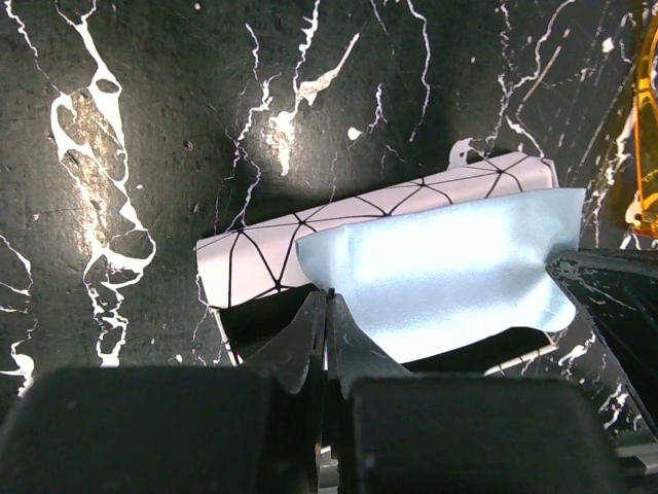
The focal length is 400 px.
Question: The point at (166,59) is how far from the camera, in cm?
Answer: About 14.7 centimetres.

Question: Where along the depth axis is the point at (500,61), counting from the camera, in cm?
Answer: About 18.3 centimetres.

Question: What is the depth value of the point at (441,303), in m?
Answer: About 0.162 metres.

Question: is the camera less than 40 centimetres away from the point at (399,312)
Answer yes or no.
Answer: Yes.

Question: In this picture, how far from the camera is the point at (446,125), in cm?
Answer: About 18.7 centimetres.

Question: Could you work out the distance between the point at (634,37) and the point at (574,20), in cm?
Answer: About 3.9 centimetres.

